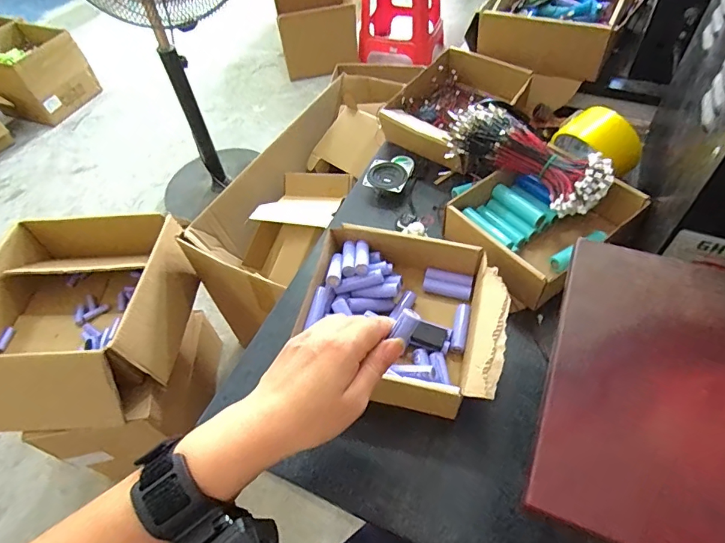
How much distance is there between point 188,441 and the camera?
0.280m

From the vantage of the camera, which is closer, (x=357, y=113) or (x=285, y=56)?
(x=357, y=113)

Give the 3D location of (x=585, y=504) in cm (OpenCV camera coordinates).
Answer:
(12.3, 12.9, 24.8)

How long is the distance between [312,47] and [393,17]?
460mm

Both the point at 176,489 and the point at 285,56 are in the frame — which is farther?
the point at 285,56

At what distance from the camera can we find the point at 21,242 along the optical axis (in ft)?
2.831

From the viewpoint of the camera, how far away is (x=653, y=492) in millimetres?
250

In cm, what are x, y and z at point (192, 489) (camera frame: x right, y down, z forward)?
(-10.0, 12.9, 26.4)

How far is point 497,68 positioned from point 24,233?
89.6 centimetres

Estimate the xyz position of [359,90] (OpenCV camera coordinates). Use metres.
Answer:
(-0.007, -0.492, 1.214)

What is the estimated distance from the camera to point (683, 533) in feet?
0.769

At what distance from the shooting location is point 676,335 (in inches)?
12.05

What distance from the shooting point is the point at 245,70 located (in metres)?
2.392

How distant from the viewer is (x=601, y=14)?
0.636 m

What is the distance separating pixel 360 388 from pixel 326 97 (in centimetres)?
105.9

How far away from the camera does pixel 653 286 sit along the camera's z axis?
0.329 m

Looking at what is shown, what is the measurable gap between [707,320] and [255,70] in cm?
252.7

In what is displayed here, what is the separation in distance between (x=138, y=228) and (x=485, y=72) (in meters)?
0.762

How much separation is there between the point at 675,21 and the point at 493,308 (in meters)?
0.477

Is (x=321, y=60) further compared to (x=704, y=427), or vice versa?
(x=321, y=60)

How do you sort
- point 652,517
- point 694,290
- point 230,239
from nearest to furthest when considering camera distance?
point 652,517 < point 694,290 < point 230,239

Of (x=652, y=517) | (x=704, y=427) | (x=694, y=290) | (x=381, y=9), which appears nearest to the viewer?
(x=652, y=517)

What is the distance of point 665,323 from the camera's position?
12.29 inches
